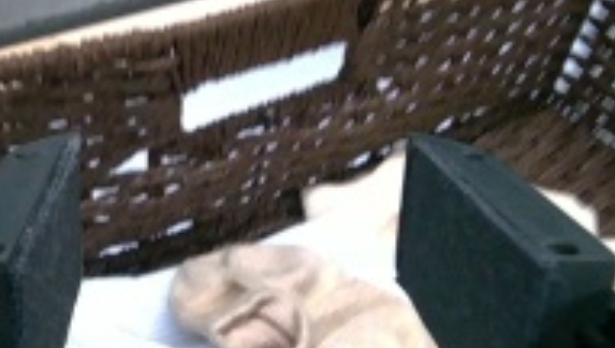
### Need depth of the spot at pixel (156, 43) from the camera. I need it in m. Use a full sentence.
The z-distance from the camera to the spot at pixel (156, 43) is 0.226 m.

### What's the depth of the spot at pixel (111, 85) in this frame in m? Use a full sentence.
The spot at pixel (111, 85) sits 0.227 m from the camera.

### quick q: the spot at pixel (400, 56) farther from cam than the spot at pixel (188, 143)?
yes

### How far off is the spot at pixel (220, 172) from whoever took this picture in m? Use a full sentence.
The image puts the spot at pixel (220, 172) at a depth of 0.279 m.

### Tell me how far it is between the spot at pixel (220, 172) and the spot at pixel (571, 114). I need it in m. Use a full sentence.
The spot at pixel (220, 172) and the spot at pixel (571, 114) are 0.211 m apart.

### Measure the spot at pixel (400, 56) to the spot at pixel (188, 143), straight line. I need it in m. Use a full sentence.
Between the spot at pixel (400, 56) and the spot at pixel (188, 143), the distance is 0.102 m.

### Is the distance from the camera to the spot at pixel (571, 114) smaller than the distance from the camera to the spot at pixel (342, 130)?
no

